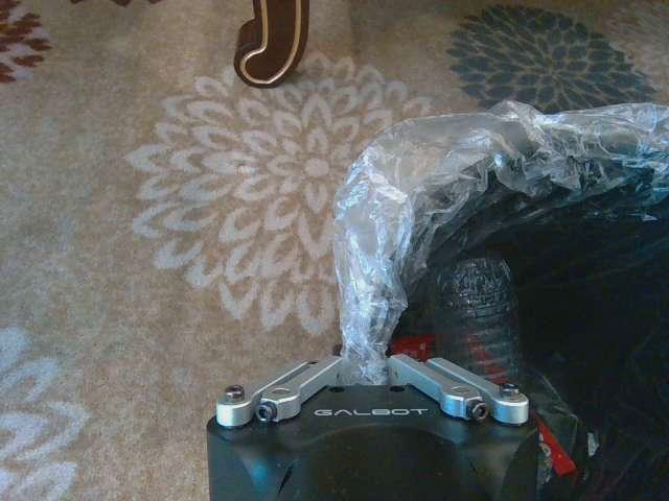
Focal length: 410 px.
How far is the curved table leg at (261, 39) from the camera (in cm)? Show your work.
Actual span ~ 9.2 cm
Edges: (238, 36), (303, 47)
Apparent span = sqrt((303 - 238)**2 + (47 - 36)**2) = 66 px
Distance = focal length * actual span / apparent span = 410 * 9.2 / 66 = 57.2 cm
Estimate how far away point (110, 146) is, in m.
0.51
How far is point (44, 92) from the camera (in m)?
0.53
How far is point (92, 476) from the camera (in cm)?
35.4
